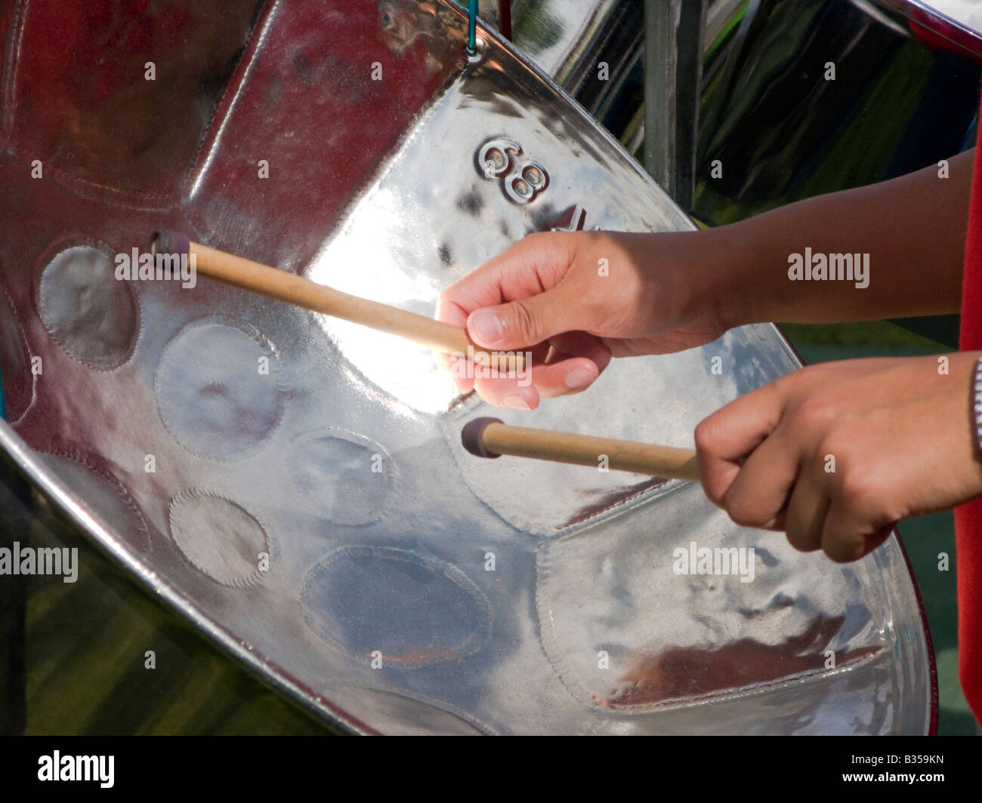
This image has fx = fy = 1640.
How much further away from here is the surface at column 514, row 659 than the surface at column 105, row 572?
About 24.0cm
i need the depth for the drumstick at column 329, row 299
About 79.3cm
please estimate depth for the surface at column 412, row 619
About 84.4cm
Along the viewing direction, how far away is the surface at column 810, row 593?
About 88.6cm
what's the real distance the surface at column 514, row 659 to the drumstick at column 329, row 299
About 21.2cm
